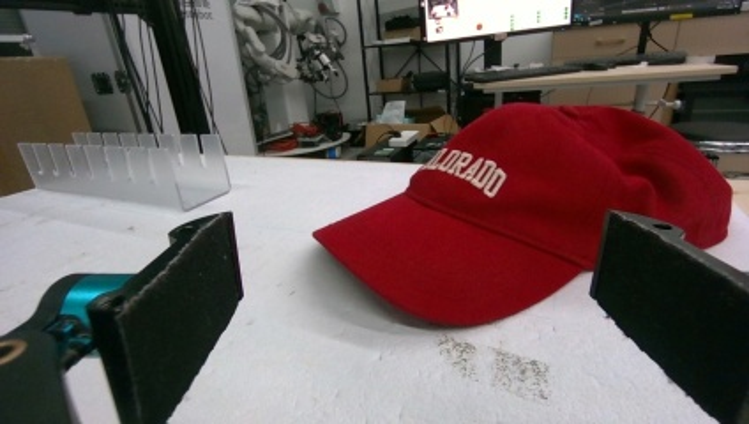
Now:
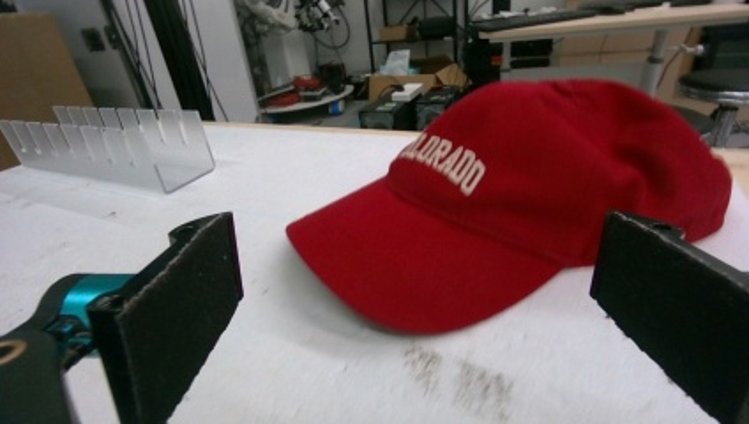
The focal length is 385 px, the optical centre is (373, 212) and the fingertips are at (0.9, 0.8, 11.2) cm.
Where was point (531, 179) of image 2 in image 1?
[550, 185]
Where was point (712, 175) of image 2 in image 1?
[714, 185]
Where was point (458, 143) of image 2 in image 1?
[478, 155]
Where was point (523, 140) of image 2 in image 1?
[540, 149]
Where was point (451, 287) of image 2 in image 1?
[479, 282]
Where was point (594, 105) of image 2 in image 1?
[598, 126]
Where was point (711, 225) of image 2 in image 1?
[716, 232]
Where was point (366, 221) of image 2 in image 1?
[394, 224]
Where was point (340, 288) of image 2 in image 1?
[373, 281]
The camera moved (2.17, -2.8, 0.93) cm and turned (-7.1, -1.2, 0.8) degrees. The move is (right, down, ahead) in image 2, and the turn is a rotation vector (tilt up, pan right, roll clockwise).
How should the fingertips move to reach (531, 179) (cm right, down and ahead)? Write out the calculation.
Same point in image 1: (550, 185)
Lens distortion: small
Without the rotation = (550, 185) rotated by (7.1, 1.2, -0.8) degrees = (562, 133)
Disparity in y = 133 - 179 = -46 px
Pixels from centre = 133 - 212 = -79 px
Depth = (focal length · move down - pixels from centre · move ahead) / disparity = (385 · (-2.8) - (-79) · 0.93) / (-46) = (-1078 - (-73.47)) / (-46) = -1004.53 / (-46) = 21.8 cm
Right of the camera = (x - centre x) · depth / focal length = (531 - 373) · 21.8 / 385 = 8.9 cm
Down from the camera = (y - centre y) · depth / focal length = (179 - 212) · 21.8 / 385 = -1.9 cm
From the fingertips = (right, down, depth) - fingertips = (8.9, -1.9, 21.8) - (0.9, 0.8, 11.2) = (8.0, -2.7, 10.6) cm
Between the fingers? no
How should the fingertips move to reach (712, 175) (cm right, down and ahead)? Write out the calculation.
Same point in image 1: (714, 185)
Lens distortion: small
Without the rotation = (714, 185) rotated by (7.1, 1.2, -0.8) degrees = (734, 130)
Disparity in y = 130 - 175 = -45 px
Pixels from centre = 130 - 212 = -82 px
Depth = (focal length · move down - pixels from centre · move ahead) / disparity = (385 · (-2.8) - (-82) · 0.93) / (-45) = (-1078 - (-76.26)) / (-45) = -1001.74 / (-45) = 22.3 cm
Right of the camera ≈ 19.9 cm
Down from the camera ≈ -2.1 cm
From the fingertips = (right, down, depth) - fingertips = (19.9, -2.1, 22.3) - (0.9, 0.8, 11.2) = (19.0, -2.9, 11.1) cm
Between the fingers? no
